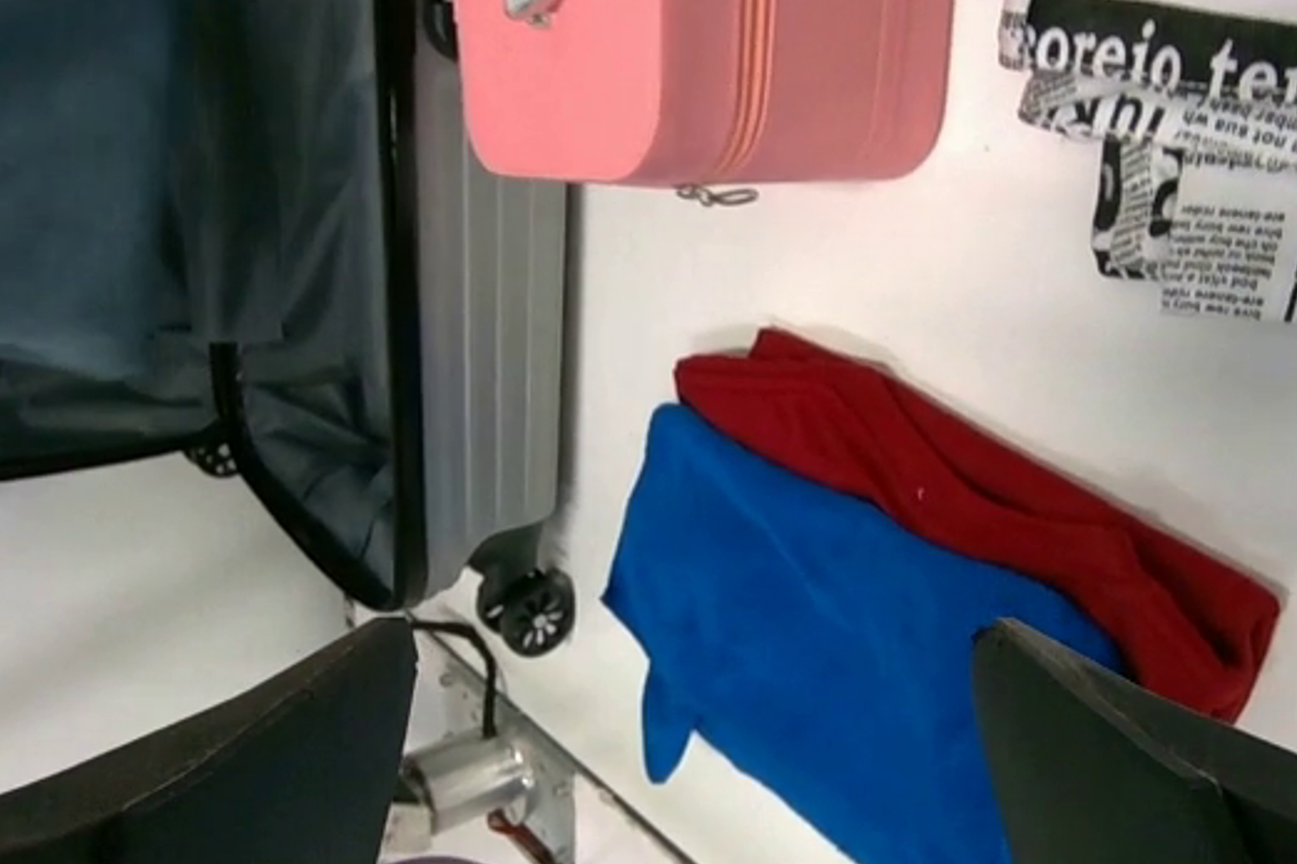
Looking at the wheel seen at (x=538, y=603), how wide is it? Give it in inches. 2.0
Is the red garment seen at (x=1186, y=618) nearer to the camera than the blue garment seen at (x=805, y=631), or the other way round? red garment
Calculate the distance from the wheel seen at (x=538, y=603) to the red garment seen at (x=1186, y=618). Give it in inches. 16.9
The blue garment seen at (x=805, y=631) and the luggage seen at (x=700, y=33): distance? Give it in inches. 10.1
